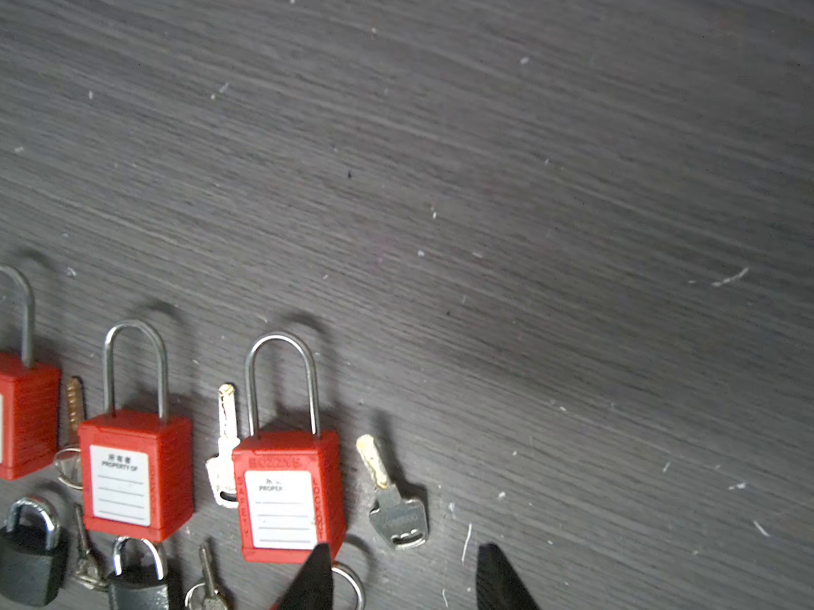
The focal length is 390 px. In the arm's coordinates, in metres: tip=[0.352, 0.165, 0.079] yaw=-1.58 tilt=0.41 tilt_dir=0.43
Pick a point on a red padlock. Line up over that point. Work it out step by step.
Red padlock: at (286, 494)
Spot straight below the gripper: (434, 451)
Offset right in the picture ≈ -0.056 m
Offset up in the picture ≈ -0.013 m
Picture right, in the arm's axes = (cos(yaw), sin(yaw)) = (cos(-1.58), sin(-1.58)) = (-0.009, -1.000)
Picture up, in the arm's axes = (-sin(yaw), cos(yaw)) = (1.000, -0.009)
Move = offset right × picture right + offset up × picture up = -0.056 × (-0.009, -1.000) + (-0.013) × (1.000, -0.009) = (-0.012, 0.056) m
Goal = tip + move = (0.352, 0.165) + (-0.012, 0.056) = (0.340, 0.221) m
Length of the move = √((-0.012)² + 0.056²) = 0.057 m
Lined up to begin with (within 0.02 m)? 0.057 ≥ 0.02, so no
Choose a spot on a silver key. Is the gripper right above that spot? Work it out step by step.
Silver key: at (394, 506)
Spot straight below the gripper: (434, 451)
Offset right in the picture ≈ -0.017 m
Offset up in the picture ≈ -0.023 m
Picture right, in the arm's axes = (cos(yaw), sin(yaw)) = (cos(-1.58), sin(-1.58)) = (-0.009, -1.000)
Picture up, in the arm's axes = (-sin(yaw), cos(yaw)) = (1.000, -0.009)
Move = offset right × picture right + offset up × picture up = -0.017 × (-0.009, -1.000) + (-0.023) × (1.000, -0.009) = (-0.023, 0.017) m
Goal = tip + move = (0.352, 0.165) + (-0.023, 0.017) = (0.329, 0.182) m
Length of the move = √((-0.023)² + 0.017²) = 0.029 m
Lined up (within 0.02 m)? 0.029 ≥ 0.02, so no
